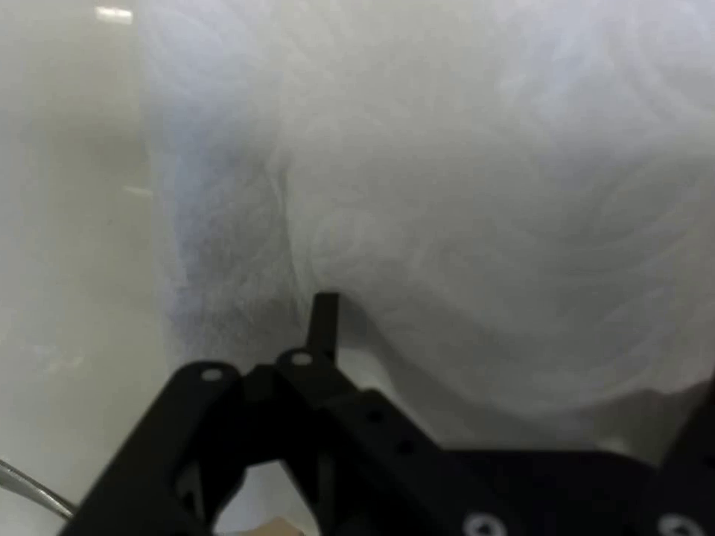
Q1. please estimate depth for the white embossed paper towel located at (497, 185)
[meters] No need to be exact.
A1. 0.14

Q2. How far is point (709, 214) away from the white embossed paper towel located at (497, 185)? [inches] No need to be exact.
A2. 2

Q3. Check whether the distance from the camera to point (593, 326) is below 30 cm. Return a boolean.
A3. true

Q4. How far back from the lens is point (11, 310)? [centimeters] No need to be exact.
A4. 21

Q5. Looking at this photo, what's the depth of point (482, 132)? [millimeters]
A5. 134

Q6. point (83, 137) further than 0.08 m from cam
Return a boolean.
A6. true

